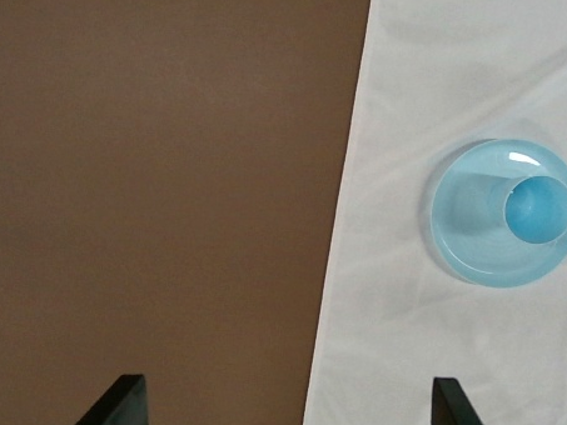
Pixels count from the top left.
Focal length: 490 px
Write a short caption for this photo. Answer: Blue cup on a plate
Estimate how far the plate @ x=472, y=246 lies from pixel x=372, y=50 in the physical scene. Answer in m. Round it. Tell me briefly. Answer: ~0.27 m
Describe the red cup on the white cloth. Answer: The cup is light blue, not red, and it sits on a matching plate on the white cloth.
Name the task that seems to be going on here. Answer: Possibly handling tableware
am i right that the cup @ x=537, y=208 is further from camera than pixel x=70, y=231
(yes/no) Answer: no
